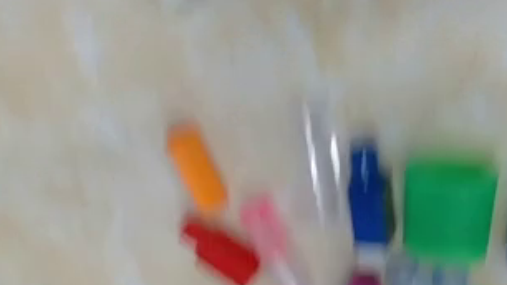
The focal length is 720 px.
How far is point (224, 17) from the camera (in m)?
0.23
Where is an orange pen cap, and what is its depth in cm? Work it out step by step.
Location: (189, 153)
Edges: (175, 124), (217, 211)
Span in pixels = sqrt((217 - 175)^2 + (211 - 124)^2) = 97 px
Actual span: about 3.4 cm
Distance = focal length * actual span / span in pixels = 720 * 3.4 / 97 = 25.2 cm
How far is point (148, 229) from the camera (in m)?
0.29
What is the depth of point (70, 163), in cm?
29.0
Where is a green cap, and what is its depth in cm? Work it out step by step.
Location: (448, 194)
Edges: (445, 260), (452, 158)
Span in pixels = sqrt((452 - 445)^2 + (260 - 158)^2) = 102 px
Actual span: about 3.1 cm
Distance = focal length * actual span / span in pixels = 720 * 3.1 / 102 = 21.9 cm
